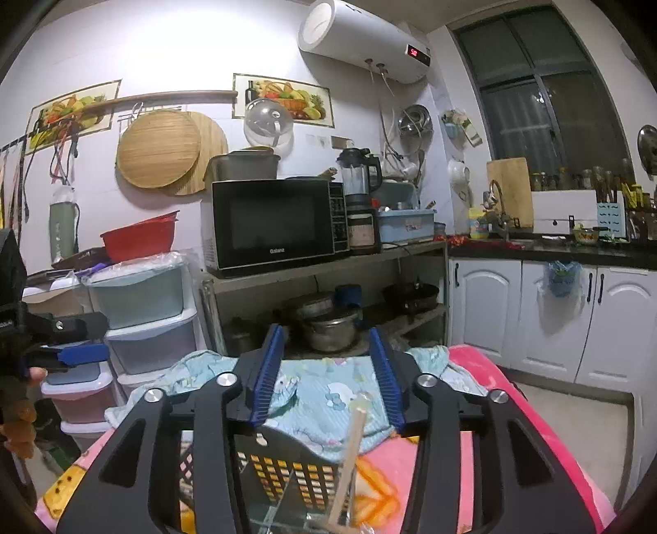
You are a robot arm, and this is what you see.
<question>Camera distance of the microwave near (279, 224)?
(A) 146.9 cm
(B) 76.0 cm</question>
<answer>B</answer>
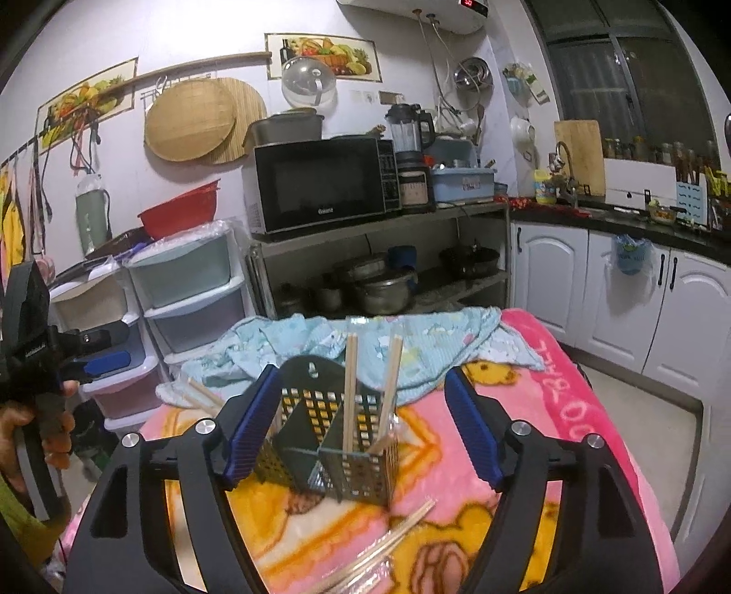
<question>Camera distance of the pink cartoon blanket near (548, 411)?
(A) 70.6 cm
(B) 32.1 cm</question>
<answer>B</answer>
